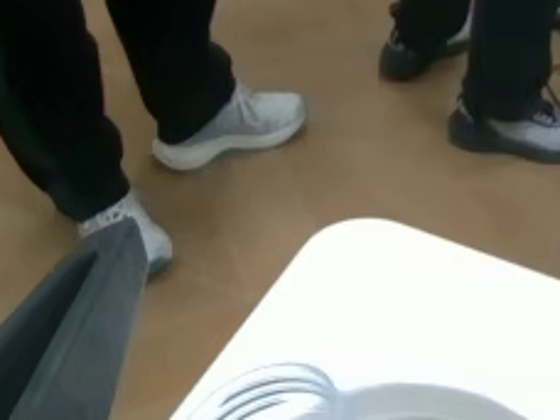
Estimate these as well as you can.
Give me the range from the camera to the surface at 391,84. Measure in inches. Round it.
~63in

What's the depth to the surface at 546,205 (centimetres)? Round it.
~134cm

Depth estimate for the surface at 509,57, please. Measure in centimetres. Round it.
~125cm

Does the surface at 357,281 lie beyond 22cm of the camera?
yes

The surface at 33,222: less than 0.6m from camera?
no

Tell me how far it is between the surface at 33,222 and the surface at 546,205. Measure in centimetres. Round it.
~86cm

